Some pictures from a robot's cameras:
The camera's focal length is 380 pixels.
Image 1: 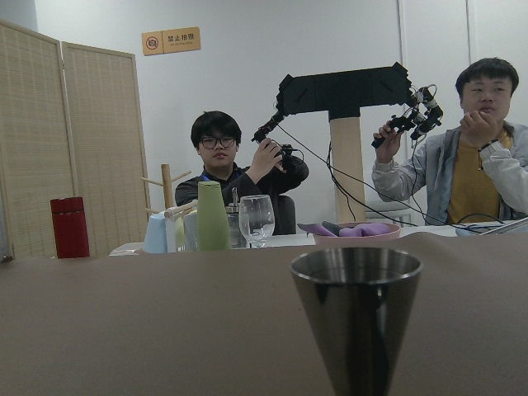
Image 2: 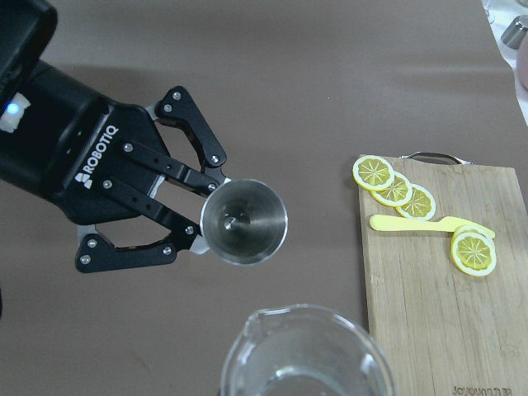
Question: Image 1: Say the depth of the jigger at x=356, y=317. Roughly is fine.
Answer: 12 cm.

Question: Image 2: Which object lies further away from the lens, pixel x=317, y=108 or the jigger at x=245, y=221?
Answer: Pixel x=317, y=108.

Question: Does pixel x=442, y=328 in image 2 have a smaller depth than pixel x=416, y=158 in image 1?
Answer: Yes.

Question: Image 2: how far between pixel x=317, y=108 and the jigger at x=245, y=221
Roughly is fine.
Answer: 39 cm.

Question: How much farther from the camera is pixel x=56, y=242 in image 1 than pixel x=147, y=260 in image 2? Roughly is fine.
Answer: 56 cm.

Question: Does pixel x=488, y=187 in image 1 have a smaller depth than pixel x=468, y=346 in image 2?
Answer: No.

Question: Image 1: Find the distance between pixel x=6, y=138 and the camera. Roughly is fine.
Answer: 154 cm.

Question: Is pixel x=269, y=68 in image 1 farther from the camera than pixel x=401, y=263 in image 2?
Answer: Yes.

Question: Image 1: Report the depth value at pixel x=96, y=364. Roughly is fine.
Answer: 33 cm.

